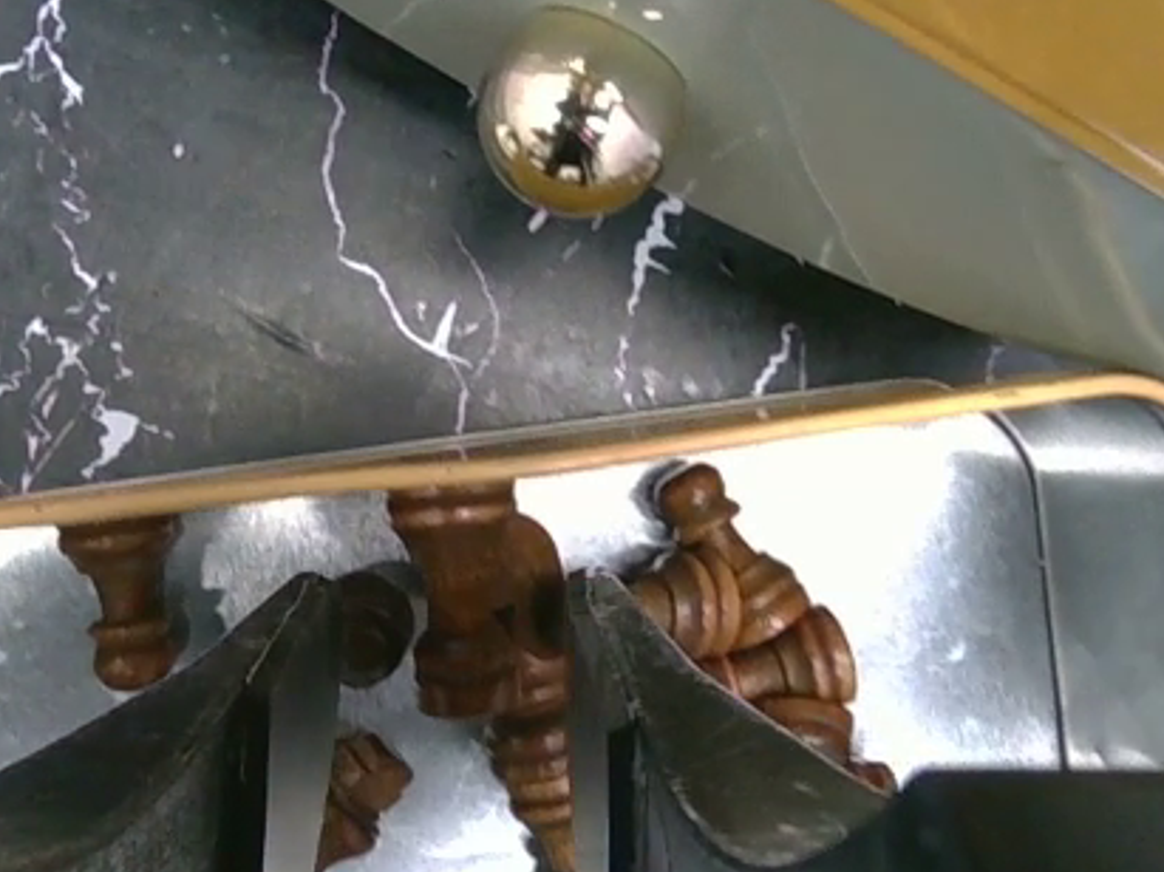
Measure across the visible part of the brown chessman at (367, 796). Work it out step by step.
True size ≈ 1.8 cm
Opposite edges: (357, 857), (377, 737)
Size in pixels = √((377 - 357)² + (857 - 737)²) = 122 px
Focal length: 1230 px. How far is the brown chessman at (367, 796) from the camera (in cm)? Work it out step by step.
Depth = focal length × true size / size in pixels = 1230 × 1.8 / 122 = 18.1 cm
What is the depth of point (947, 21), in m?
0.097
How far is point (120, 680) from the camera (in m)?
0.171
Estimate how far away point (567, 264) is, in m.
0.195
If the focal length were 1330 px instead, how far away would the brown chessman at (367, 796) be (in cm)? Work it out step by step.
Depth = focal length × true size / size in pixels = 1330 × 1.8 / 122 = 19.6 cm
